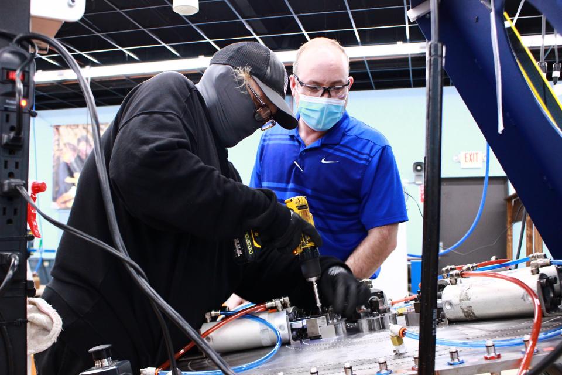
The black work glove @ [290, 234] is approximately 0.4 ft in width.
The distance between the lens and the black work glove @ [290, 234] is 6.3 ft.
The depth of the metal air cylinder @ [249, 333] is 6.3 ft.
